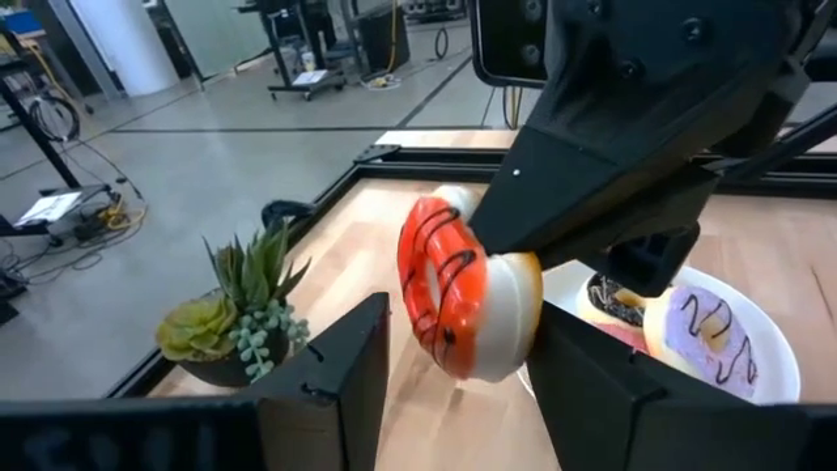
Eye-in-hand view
Is the strip of image to the left of the white plate at pixel <780, 383> narrower than the strip to its right? No.
Should a centred tool travel away from or towards the right side of the frame to grab the white plate at pixel <780, 383>? Towards.
